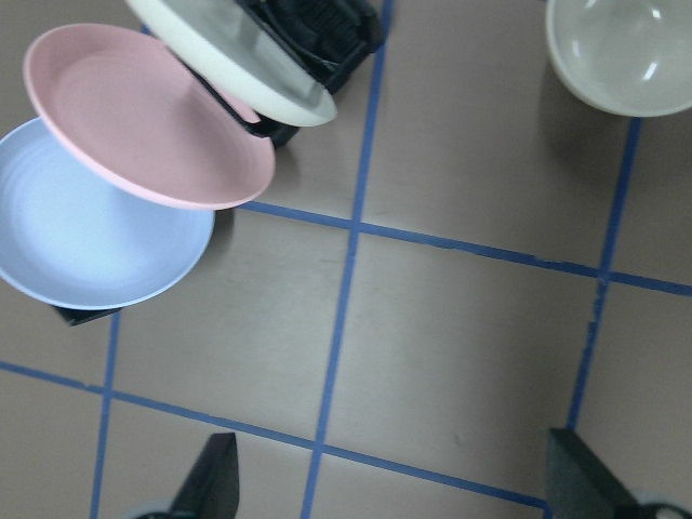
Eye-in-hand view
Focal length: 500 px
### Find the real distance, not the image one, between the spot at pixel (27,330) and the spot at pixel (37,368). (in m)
I'd say 0.045 m.

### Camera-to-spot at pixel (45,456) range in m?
The camera is 0.579 m from the spot at pixel (45,456).

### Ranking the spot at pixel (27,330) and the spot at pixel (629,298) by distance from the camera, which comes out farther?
The spot at pixel (27,330).

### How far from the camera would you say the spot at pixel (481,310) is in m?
It's 0.493 m away.

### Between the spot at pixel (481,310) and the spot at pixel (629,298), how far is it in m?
Close to 0.137 m.

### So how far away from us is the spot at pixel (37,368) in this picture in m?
I'd say 0.568 m.

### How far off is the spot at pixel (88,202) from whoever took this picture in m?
About 0.485 m from the camera.

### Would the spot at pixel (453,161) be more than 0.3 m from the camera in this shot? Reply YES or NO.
YES

